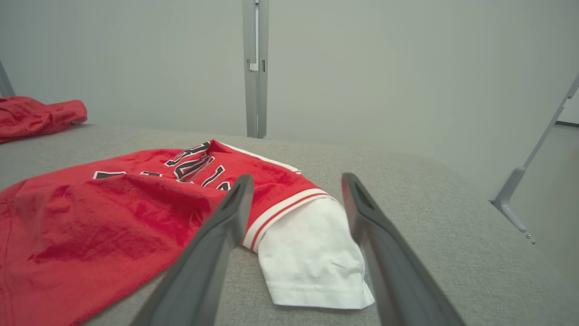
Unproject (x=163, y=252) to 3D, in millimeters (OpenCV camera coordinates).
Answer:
(-124, 89, 218)

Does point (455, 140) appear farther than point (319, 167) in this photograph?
Yes

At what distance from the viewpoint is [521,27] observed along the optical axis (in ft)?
1.961

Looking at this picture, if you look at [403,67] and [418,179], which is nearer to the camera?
[418,179]

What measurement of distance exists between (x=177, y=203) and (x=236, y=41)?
61.9 centimetres

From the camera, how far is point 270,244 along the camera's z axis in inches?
8.56

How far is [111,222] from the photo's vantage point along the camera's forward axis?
216 millimetres

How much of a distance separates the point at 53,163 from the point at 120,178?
0.784ft

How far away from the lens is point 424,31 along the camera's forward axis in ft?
2.091

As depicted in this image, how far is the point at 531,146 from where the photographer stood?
0.748 meters

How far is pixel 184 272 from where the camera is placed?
2.44 inches

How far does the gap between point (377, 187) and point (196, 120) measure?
0.700m

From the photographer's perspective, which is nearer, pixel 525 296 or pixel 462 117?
pixel 525 296

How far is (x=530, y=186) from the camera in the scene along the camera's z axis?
816 millimetres

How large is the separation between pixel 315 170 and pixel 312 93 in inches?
17.27

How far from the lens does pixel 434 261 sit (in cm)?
24.5

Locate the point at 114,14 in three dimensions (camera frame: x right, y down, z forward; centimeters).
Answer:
(-55.4, -47.0, 68.1)

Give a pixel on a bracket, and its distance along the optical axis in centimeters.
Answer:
[253,67], 73.0 centimeters
